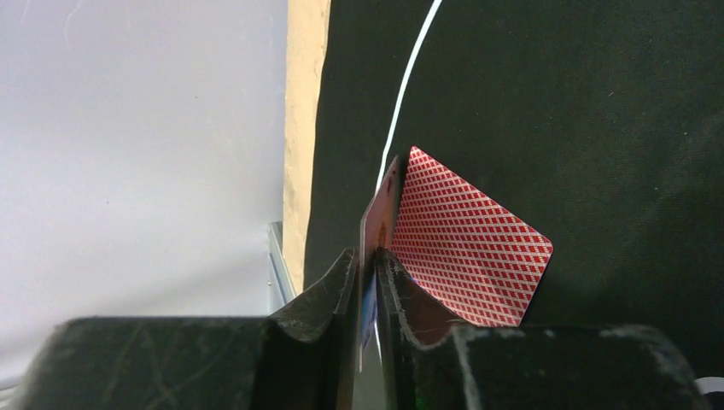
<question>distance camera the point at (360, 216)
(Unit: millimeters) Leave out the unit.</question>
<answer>257</answer>
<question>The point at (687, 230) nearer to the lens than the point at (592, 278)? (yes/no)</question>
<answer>Yes.</answer>
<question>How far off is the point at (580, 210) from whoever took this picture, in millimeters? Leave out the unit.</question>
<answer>105</answer>
